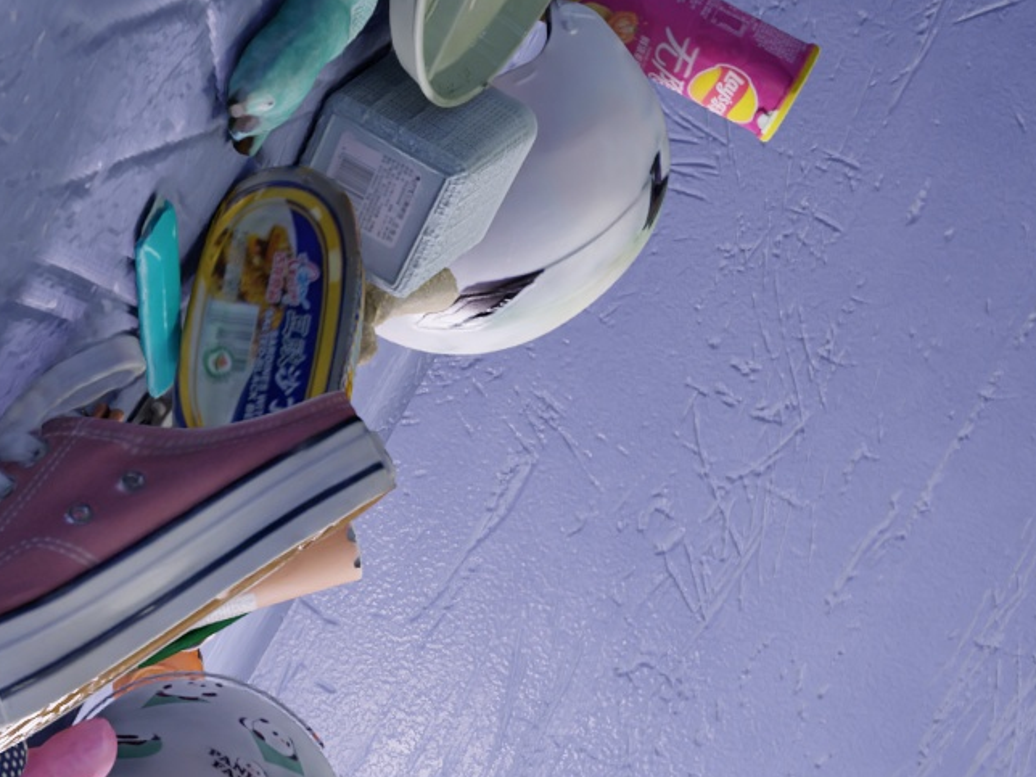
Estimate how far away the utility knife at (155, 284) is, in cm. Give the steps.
Edge pixels: (155, 196), (163, 395)
True size parallel to the image plane ≈ 8.0 cm
Size in the image = √((163 - 155)² + (395 - 196)²) = 199 px
Focal length ≈ 1480 px
Depth = focal length × true size / size in the image = 1480 × 8.0 / 199 = 59.5 cm
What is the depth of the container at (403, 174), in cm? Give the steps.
Edge pixels: (494, 88), (387, 292)
True size parallel to the image plane ≈ 11.7 cm
Size in the image = √((494 - 387)² + (292 - 88)²) = 230 px
Depth = focal length × true size / size in the image = 1480 × 11.7 / 230 = 75.3 cm
